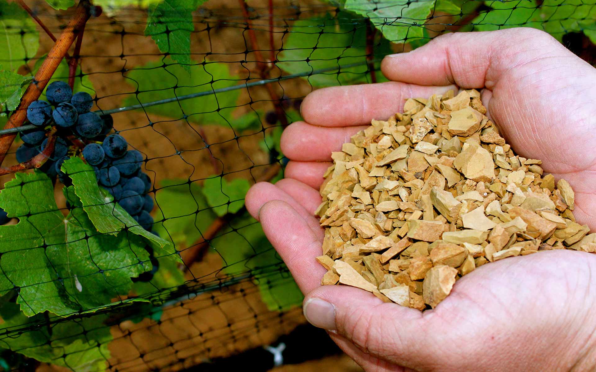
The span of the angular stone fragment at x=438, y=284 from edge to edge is 13 millimeters.
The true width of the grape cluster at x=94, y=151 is 82 millimeters.
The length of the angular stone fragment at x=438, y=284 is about 20 millimeters.
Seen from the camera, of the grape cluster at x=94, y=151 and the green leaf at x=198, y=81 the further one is the green leaf.
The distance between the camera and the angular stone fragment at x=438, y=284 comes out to 310 millimeters.
